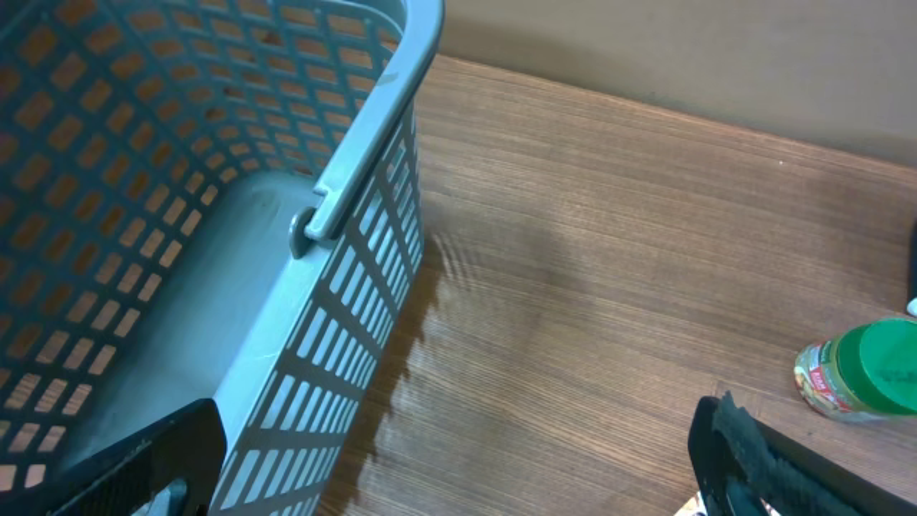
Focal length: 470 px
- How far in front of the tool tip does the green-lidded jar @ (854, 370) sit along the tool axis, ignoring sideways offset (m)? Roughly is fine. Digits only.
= 0.19
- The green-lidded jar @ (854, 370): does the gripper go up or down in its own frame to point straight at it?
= down
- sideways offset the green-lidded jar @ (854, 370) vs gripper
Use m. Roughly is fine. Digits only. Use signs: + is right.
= +0.29
